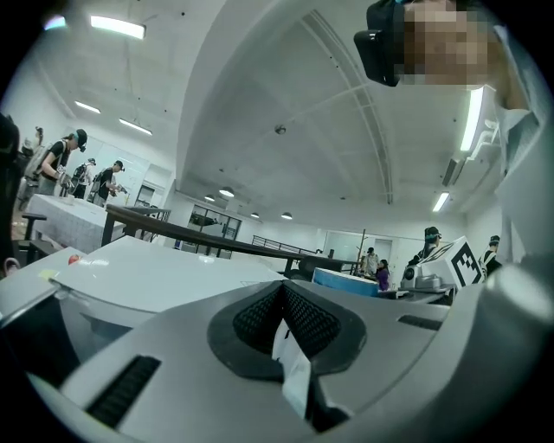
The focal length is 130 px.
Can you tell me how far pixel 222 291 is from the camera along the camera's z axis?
0.591 ft

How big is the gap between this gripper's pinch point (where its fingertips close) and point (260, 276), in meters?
0.231

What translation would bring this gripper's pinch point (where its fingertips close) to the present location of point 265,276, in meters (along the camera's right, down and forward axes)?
(-0.040, 0.098, 0.213)

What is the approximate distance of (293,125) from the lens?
2385 mm

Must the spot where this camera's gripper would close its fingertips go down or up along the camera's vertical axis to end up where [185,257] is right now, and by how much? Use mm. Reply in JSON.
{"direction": "down", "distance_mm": 41}

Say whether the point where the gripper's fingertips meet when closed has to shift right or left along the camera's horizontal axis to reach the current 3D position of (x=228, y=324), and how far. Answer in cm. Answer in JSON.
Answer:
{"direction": "left", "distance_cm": 3.1}

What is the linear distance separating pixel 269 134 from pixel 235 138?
89.3 cm

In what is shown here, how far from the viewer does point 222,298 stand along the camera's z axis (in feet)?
0.235

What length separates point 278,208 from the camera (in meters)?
5.787

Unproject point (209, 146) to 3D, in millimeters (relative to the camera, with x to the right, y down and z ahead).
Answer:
(-1960, -2055, 3224)

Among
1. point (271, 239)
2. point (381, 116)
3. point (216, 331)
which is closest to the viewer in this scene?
point (216, 331)

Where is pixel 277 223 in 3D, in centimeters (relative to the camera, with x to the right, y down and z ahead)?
(-0.7, 23.6, 571.1)

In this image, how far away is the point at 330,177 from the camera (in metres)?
3.814

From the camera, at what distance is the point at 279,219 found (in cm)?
564.3

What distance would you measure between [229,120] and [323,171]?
110.32 inches

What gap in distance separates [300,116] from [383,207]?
4.348 meters

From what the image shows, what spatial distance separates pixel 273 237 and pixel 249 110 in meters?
4.567

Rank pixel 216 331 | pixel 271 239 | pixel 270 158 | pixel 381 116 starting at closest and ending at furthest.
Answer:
pixel 216 331
pixel 381 116
pixel 270 158
pixel 271 239

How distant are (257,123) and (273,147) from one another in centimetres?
76.7

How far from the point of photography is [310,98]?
1.756m

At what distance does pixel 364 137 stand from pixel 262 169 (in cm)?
291.8

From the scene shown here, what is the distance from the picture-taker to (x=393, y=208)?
3922 mm

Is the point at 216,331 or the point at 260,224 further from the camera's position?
the point at 260,224

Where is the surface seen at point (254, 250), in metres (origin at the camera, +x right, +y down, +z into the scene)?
(-0.186, 0.256, 1.009)

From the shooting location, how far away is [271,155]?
132.70 inches

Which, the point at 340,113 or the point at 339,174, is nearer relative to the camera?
the point at 340,113

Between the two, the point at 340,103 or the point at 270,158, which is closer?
the point at 340,103
